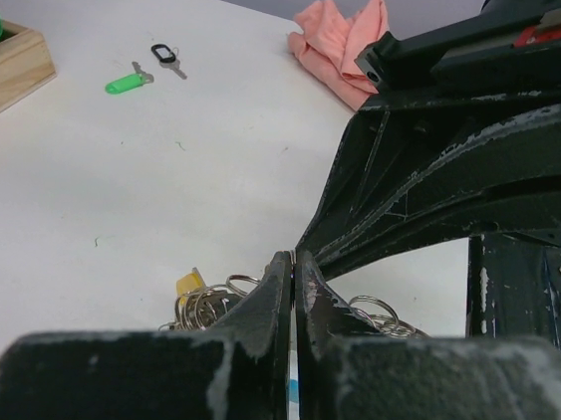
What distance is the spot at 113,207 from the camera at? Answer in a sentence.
As far as I can tell, the spot at 113,207 is 13.7 inches from the camera.
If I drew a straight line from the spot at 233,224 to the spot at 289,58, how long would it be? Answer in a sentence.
The estimated distance from the spot at 289,58 to the spot at 233,224 is 12.5 inches.
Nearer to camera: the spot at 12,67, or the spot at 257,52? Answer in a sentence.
In the depth comparison of the spot at 12,67 and the spot at 257,52, the closer one is the spot at 12,67.
